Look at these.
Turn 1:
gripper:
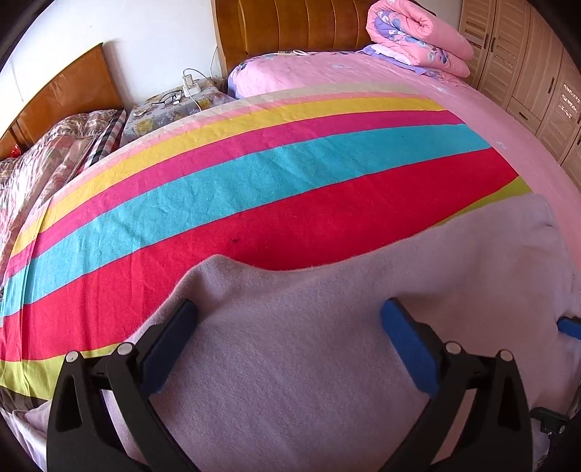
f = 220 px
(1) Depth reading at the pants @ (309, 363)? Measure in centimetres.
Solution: 9.2 centimetres
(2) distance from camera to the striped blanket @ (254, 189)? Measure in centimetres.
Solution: 16.8 centimetres
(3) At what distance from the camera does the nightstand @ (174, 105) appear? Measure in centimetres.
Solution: 76.6 centimetres
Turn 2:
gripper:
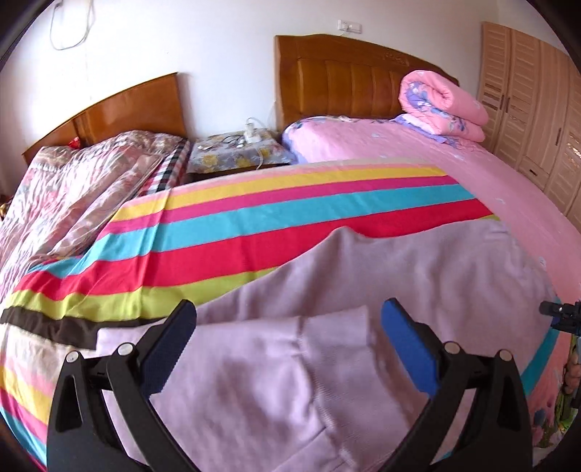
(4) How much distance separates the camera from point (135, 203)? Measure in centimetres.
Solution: 37.7 centimetres
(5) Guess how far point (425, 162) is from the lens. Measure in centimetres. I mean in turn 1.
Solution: 18.9 centimetres
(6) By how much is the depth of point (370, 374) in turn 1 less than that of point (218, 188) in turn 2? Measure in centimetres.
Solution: 31.2 centimetres
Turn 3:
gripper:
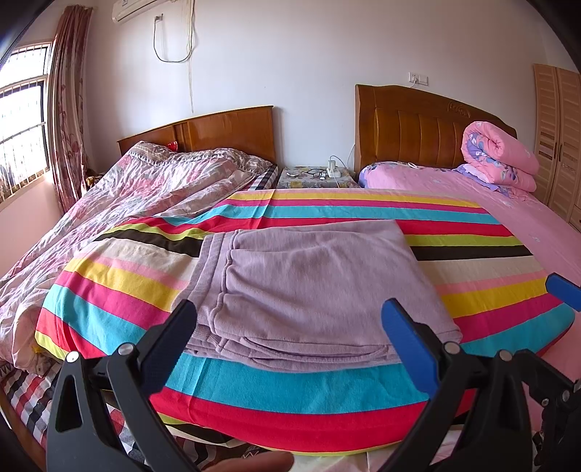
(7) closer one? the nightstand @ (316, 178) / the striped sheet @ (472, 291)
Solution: the striped sheet
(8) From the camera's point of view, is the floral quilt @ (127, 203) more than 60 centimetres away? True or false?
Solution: true
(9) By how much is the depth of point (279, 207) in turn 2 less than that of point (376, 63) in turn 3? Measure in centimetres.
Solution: 85.4 centimetres
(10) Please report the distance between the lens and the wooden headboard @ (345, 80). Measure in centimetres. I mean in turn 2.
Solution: 114.3 centimetres
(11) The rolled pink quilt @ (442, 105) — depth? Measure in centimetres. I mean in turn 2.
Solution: 92.9 centimetres
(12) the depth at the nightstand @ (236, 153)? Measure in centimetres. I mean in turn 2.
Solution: 106.8 centimetres
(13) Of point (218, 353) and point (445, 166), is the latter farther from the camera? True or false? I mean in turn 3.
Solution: true
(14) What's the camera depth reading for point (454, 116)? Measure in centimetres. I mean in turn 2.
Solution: 96.3 centimetres
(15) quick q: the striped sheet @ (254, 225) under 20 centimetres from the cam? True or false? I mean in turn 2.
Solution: false
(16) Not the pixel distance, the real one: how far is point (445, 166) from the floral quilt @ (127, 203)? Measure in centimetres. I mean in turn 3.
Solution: 226.4 centimetres
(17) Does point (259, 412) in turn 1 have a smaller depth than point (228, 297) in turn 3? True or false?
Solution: true
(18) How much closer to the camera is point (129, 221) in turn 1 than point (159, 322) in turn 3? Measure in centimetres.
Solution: 10.1 centimetres
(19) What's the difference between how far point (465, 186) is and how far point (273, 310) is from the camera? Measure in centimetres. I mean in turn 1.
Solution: 6.9 centimetres
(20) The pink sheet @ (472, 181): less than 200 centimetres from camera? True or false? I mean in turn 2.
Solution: true
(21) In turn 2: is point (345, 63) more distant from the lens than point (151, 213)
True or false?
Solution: true
